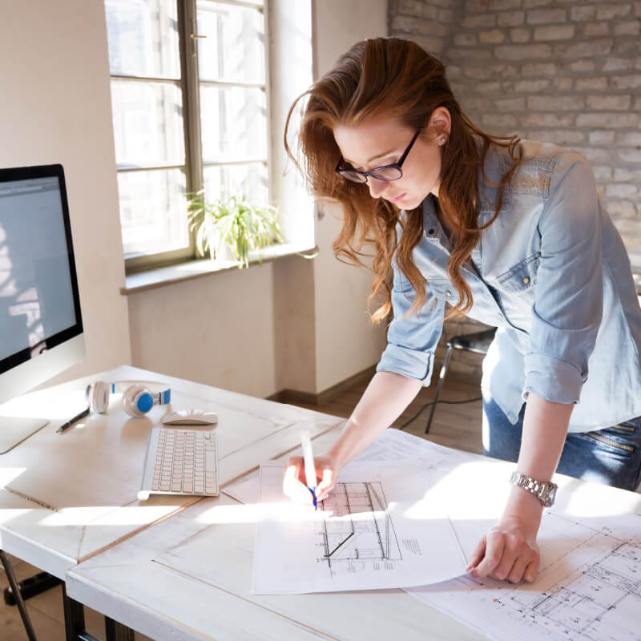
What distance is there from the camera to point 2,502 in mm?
1222

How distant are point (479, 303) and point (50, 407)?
97 cm

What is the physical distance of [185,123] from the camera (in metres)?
3.26

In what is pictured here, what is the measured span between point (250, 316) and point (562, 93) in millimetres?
1988

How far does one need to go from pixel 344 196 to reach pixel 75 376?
5.30 ft

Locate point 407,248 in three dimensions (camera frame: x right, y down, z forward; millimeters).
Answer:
(160, -132, 1355)

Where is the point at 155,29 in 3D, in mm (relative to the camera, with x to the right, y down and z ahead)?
(-691, -1217, 3086)

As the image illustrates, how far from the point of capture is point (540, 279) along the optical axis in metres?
1.14

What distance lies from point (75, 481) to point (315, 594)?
21.6 inches

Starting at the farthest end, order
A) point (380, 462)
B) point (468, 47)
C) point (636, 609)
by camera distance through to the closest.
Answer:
point (468, 47)
point (380, 462)
point (636, 609)

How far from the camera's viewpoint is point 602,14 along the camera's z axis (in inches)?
143

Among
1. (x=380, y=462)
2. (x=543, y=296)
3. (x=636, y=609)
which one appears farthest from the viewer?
(x=380, y=462)

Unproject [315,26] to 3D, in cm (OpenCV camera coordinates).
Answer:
(-2, -138, 346)

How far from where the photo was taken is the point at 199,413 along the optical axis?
5.12ft

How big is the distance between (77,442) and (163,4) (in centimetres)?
227

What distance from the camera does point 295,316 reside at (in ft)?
12.5

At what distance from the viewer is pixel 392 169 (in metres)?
1.16

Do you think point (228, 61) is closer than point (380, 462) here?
No

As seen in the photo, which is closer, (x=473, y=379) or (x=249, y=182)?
(x=249, y=182)

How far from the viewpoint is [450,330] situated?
441cm

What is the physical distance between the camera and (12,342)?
4.71 feet

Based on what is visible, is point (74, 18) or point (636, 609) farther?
point (74, 18)

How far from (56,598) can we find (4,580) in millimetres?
199
